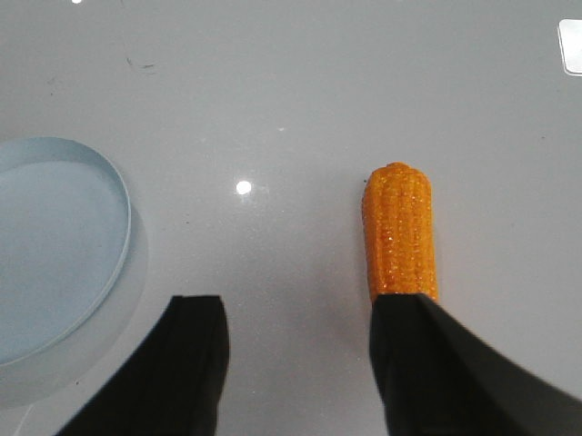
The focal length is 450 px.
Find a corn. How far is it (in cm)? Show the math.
Pixel: (396, 213)
Endpoints: (364, 234), (431, 230)
Span in the image = √((431 − 364)² + (234 − 230)²) = 67 px
Actual span ≈ 4.3 cm
Depth = focal length × actual span ÷ span in the image = 450 × 4.3 ÷ 67 = 28.9 cm
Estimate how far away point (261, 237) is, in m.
0.34
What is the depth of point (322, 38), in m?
0.43
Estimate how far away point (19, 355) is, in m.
0.31
